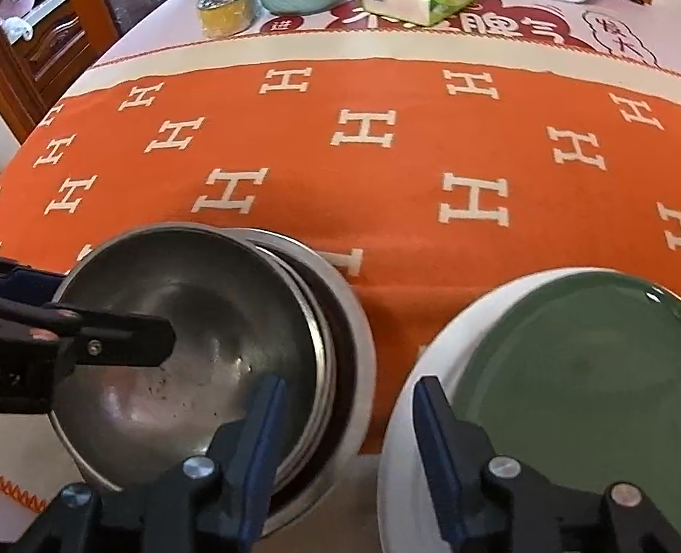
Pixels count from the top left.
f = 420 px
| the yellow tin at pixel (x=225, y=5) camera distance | 42.5 cm |
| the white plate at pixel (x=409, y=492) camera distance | 16.1 cm |
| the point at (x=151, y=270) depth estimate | 17.8 cm |
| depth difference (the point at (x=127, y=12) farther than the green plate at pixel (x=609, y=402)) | 58.9 cm |
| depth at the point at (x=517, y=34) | 40.3 cm |
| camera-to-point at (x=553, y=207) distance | 26.0 cm |
